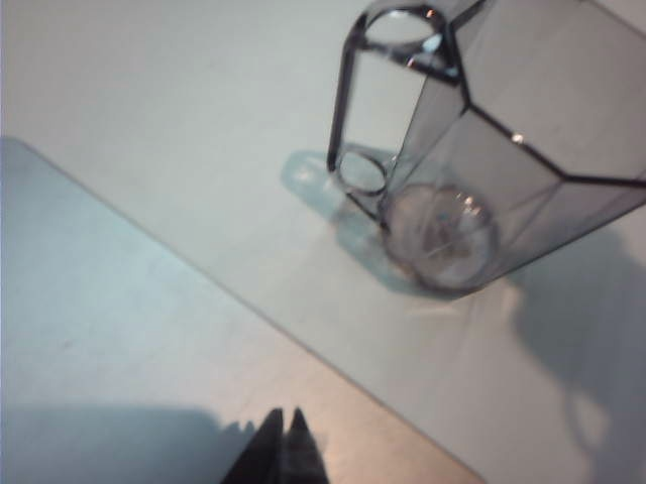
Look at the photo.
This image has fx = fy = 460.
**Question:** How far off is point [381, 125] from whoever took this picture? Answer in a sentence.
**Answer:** The camera is 24.7 centimeters from point [381, 125].

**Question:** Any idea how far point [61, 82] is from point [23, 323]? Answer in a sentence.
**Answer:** It's about 12.8 centimeters.

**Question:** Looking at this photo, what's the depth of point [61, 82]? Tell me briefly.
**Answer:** Around 22.1 centimeters.

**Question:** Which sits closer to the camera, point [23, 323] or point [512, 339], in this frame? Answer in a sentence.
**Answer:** Point [23, 323] is in front.

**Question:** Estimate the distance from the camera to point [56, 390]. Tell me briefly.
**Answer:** About 14.5 centimeters from the camera.

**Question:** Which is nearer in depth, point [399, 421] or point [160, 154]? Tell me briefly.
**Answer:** Should be point [399, 421].

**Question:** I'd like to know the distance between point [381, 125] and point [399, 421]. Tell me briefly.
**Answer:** Best guess: 15.2 centimeters.

